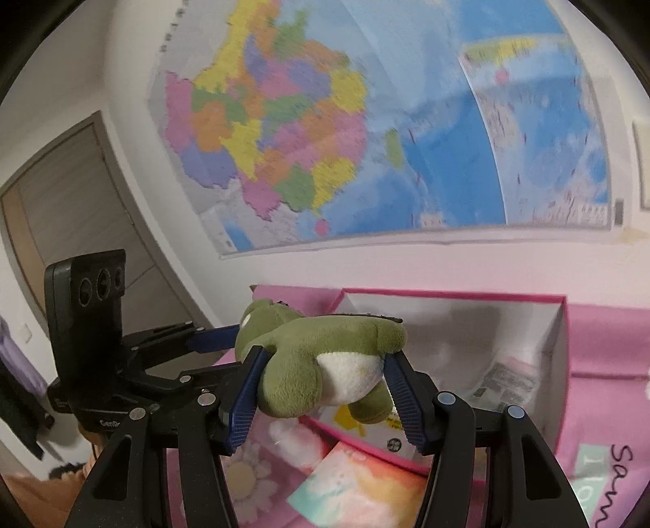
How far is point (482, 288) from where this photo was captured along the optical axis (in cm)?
27.5

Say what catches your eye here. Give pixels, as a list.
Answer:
- grey door [69, 195]

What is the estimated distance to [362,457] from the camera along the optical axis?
7.47 inches

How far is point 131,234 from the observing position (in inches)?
42.09

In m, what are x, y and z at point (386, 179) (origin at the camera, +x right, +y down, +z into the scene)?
(0.071, -0.125, 0.271)

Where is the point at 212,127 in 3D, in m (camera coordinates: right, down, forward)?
(-0.229, -0.317, 0.391)

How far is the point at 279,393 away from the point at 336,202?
0.303 metres

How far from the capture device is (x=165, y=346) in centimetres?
16.8

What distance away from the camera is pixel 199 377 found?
0.401 feet

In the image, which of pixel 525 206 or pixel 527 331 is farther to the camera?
pixel 527 331

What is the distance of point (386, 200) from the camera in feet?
0.953

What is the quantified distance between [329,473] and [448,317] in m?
0.210

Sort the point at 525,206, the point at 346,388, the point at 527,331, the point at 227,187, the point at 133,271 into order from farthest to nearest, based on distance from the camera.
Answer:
1. the point at 133,271
2. the point at 227,187
3. the point at 527,331
4. the point at 525,206
5. the point at 346,388

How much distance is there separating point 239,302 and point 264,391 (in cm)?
90.8

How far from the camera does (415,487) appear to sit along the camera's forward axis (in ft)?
0.473

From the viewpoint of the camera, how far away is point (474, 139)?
0.587 feet

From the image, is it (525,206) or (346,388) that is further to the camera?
(525,206)

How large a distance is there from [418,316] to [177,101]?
67.7 centimetres
